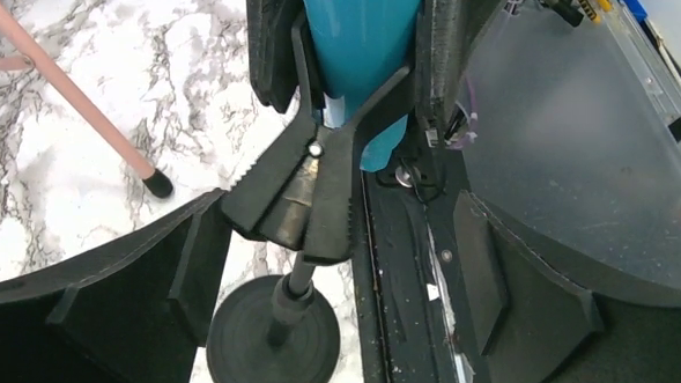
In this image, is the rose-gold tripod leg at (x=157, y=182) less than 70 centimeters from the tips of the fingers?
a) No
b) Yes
b) Yes
